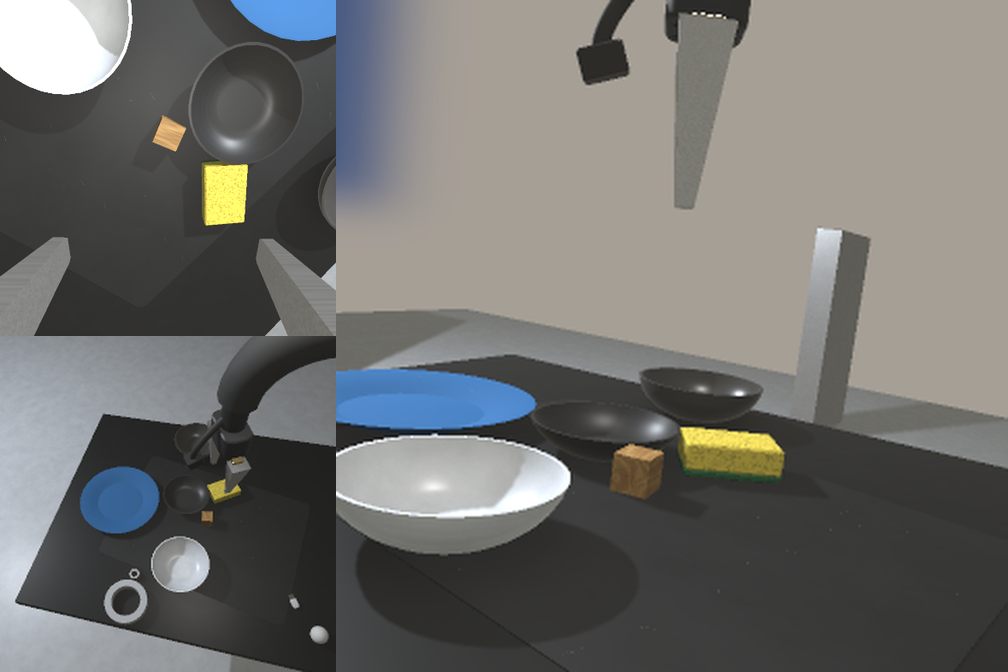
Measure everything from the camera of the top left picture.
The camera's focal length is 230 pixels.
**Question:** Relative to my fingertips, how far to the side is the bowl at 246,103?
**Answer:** 4.2 inches to the right

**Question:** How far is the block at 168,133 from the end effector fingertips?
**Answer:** roughly 8.0 inches

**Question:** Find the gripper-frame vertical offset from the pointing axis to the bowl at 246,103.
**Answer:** 1.9 inches up

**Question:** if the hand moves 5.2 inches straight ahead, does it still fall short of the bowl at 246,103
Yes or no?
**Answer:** yes

